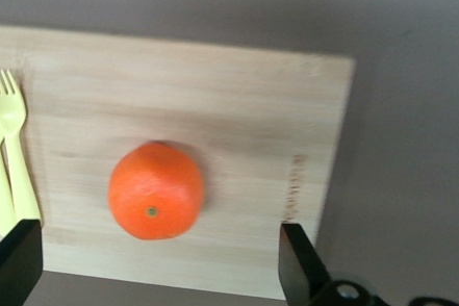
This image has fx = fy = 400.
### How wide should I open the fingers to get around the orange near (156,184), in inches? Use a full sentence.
To fit around the orange near (156,184), the fingers should spread 2.9 in.

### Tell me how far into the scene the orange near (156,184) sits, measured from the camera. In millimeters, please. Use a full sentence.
Looking through the camera, the orange near (156,184) is about 291 mm away.

